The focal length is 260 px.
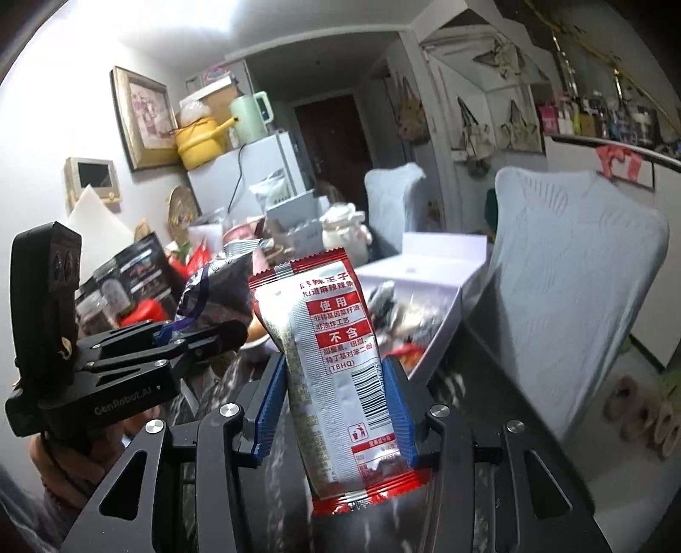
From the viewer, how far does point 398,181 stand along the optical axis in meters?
0.776

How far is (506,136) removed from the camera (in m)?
1.609

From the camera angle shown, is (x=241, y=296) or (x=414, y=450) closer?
(x=414, y=450)

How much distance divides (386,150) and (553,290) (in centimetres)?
340.1

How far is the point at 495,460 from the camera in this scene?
59 millimetres

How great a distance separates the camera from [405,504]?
183 millimetres

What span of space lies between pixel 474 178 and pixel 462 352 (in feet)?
6.607

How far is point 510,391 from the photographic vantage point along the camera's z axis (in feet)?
0.819

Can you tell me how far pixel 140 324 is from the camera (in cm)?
16.6

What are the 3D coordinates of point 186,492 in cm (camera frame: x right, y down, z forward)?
(-19.5, 26.4, 22.2)

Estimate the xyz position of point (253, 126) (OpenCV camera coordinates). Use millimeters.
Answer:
(-367, -734, 971)

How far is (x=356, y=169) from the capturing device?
367.5 centimetres

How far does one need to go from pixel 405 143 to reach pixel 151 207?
111.65 inches

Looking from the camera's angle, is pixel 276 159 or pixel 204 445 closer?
pixel 204 445

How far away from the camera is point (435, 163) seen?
186.7cm

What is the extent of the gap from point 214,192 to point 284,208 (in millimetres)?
528

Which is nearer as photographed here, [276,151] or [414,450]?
[414,450]

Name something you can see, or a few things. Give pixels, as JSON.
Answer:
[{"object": "open lavender box", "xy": [447, 306]}]
